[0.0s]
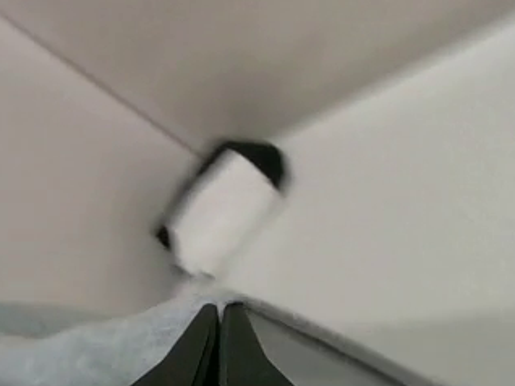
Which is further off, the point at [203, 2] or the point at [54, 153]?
the point at [54, 153]
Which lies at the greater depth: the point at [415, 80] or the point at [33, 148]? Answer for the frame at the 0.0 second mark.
the point at [33, 148]
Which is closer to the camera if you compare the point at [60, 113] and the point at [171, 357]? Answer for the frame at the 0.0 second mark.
the point at [171, 357]
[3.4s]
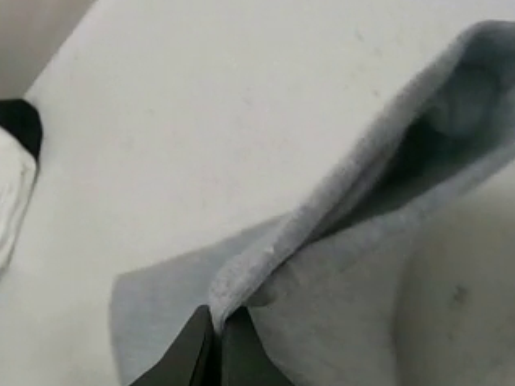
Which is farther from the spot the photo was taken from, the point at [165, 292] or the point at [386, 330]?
the point at [165, 292]
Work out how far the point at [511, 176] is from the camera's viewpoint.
~11 inches
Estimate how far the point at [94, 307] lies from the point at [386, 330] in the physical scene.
~13 inches
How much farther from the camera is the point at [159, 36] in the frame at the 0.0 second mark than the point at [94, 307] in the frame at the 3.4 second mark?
14 inches
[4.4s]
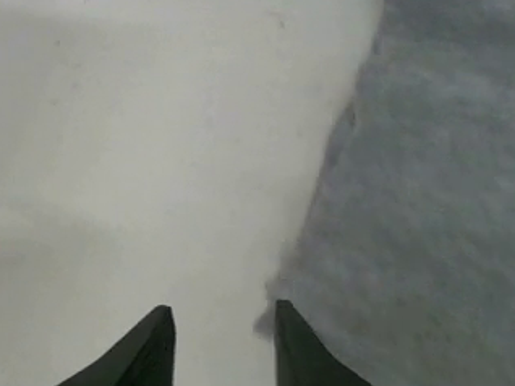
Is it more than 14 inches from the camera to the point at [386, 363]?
nope
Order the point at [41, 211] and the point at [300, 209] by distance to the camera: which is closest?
the point at [300, 209]
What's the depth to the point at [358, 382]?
~4 inches
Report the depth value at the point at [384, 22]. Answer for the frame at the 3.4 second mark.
~14 inches
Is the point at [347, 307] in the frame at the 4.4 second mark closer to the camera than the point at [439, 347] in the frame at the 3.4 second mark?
yep
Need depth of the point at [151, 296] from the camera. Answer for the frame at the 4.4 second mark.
~11 inches
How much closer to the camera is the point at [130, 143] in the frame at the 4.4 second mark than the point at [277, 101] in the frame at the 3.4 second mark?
4 inches
